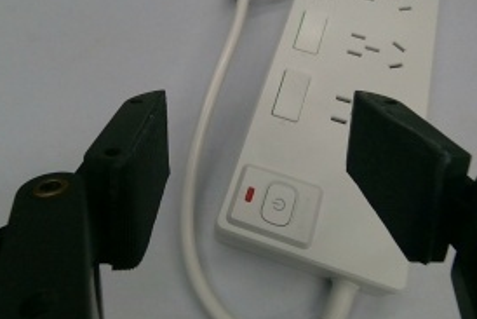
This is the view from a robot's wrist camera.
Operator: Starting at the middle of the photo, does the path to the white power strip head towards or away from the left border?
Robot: Away from.
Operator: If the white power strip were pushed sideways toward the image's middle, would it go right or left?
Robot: Left.
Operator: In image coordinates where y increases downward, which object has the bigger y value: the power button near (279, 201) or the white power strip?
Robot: The power button.
